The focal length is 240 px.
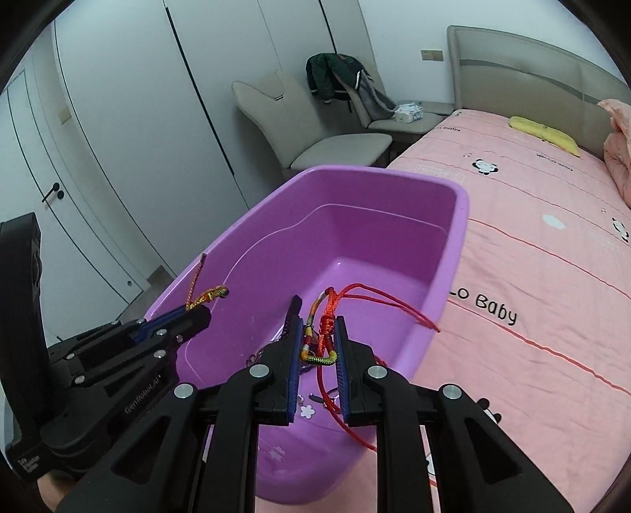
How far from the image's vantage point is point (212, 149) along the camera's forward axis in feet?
3.02

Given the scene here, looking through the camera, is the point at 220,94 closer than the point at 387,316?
No

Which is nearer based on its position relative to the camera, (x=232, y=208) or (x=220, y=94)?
(x=220, y=94)

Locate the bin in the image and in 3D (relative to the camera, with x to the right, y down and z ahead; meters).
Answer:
(457, 221), at (0.135, -0.046, 0.203)

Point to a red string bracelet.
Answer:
(328, 316)

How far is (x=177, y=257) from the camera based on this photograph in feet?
3.31

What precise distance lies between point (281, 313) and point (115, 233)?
4.698 feet

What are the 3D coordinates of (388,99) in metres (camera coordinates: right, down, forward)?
(0.393, -0.942, 1.059)

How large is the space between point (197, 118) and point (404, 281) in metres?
1.03

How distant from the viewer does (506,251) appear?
1.230 feet

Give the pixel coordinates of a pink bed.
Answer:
(532, 237)

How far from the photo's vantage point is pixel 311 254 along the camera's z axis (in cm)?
41.1

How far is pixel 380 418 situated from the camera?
0.06m

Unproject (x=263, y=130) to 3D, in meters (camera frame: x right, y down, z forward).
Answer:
(-0.225, -0.575, 0.866)

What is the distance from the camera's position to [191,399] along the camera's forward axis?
6.0 centimetres

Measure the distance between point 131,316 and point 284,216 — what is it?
5.124ft

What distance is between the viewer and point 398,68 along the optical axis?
4.417 feet

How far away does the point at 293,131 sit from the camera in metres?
0.98

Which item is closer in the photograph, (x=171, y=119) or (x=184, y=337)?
(x=184, y=337)
